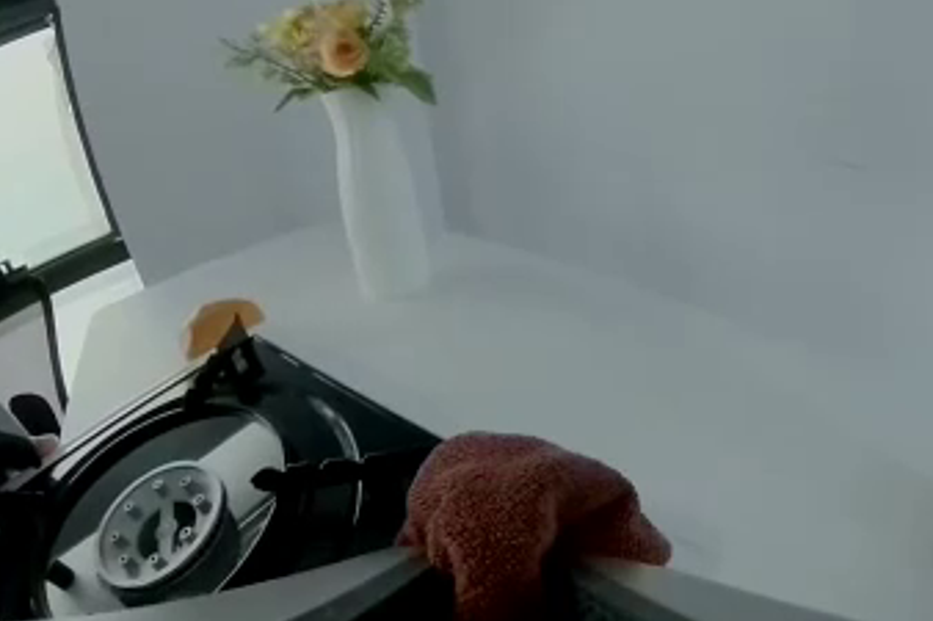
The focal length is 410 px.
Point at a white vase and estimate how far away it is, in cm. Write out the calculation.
Location: (382, 216)
Edge pixels: (339, 198), (413, 185)
Size in the image = sqrt((413 - 339)^2 + (198 - 185)^2) = 75 px
True size: about 8.4 cm
Depth = focal length * true size / size in the image = 410 * 8.4 / 75 = 45.9 cm
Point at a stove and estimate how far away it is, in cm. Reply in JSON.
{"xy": [175, 473], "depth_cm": 16.6}
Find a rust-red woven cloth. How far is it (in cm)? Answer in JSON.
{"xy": [501, 506], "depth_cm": 9.8}
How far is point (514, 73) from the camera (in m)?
0.961
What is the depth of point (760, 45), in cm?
54.0
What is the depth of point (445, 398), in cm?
32.3
